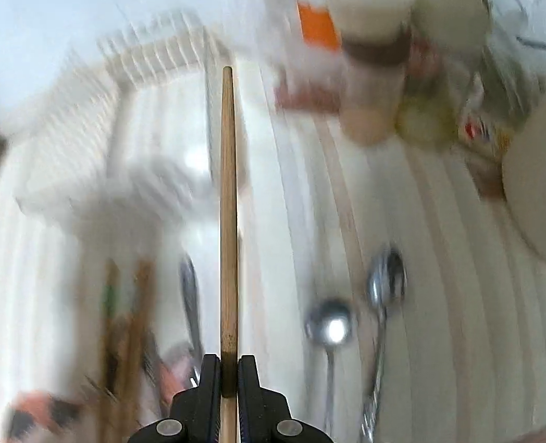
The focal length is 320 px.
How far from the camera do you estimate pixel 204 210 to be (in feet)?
0.97

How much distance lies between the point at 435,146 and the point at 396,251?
0.14m

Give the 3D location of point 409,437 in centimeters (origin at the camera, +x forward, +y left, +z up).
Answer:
(19.9, -11.8, -16.3)

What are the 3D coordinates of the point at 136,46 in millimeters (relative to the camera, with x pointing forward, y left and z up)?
(350, 163, 239)

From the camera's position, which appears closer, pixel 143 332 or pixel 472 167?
pixel 143 332

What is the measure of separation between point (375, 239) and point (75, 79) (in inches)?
17.15

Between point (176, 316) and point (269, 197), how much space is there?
135mm

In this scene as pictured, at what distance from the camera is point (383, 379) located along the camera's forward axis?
0.22 metres

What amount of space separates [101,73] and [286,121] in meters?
0.27

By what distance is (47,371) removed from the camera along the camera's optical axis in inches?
9.64

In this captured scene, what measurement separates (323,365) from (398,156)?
20.8cm

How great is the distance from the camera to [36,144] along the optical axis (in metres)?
0.38

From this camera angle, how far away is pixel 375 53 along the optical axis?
0.21 meters

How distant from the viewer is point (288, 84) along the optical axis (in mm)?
323

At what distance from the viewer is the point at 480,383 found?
0.21m

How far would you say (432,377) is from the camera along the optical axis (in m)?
0.22

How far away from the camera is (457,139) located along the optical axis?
0.989 ft

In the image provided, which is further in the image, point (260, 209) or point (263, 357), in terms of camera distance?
point (260, 209)

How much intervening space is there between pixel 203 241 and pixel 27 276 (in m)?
0.23

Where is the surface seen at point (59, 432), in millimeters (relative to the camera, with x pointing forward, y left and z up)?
(216, 212, -204)

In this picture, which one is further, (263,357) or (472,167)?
(472,167)
